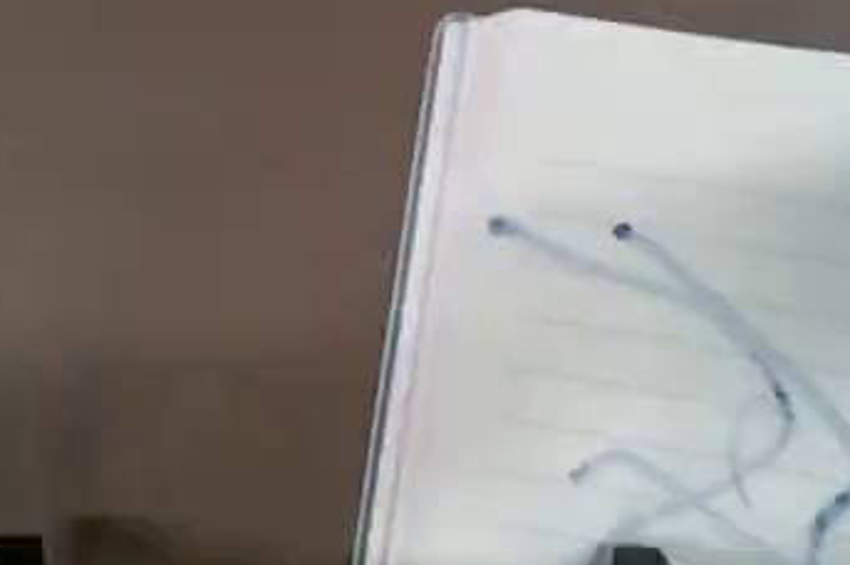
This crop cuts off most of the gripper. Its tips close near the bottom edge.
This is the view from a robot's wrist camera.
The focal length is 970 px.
Determine the lateral and vertical displacement of the end effector required to align it with the notebook in the end effector's frame.
=> 2.8 inches to the right, 1.6 inches up.
